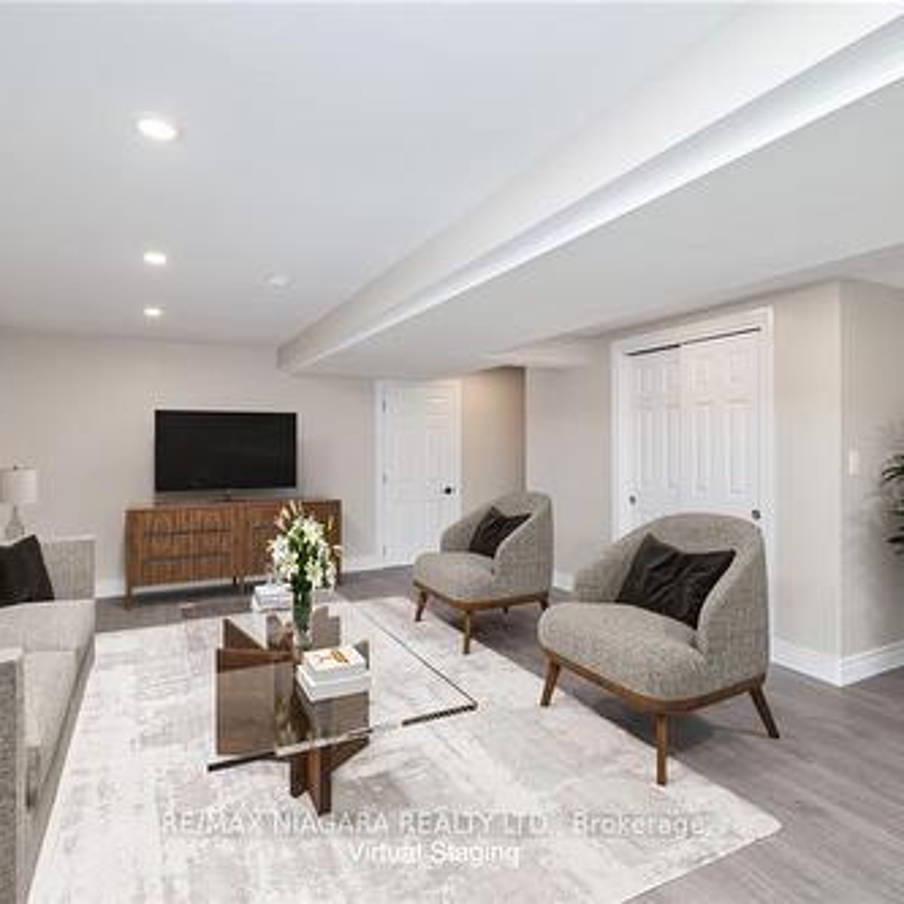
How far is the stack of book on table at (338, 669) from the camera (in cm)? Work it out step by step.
Endpoints: (296, 673), (370, 673)
Physical size ≈ 27.1 cm
Size in pixels = 370 − 296 = 74 px
Focal length ≈ 570 px
Distance from the camera = focal length × physical size ÷ size in pixels = 570 × 27.1 ÷ 74 = 208.7 cm
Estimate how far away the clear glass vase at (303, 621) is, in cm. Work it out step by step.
Endpoints: (301, 585), (303, 650)
Physical size ≈ 28.7 cm
Size in pixels = √((303 − 301)² + (650 − 585)²) = 65 px
Distance from the camera = focal length × physical size ÷ size in pixels = 570 × 28.7 ÷ 65 = 251.7 cm
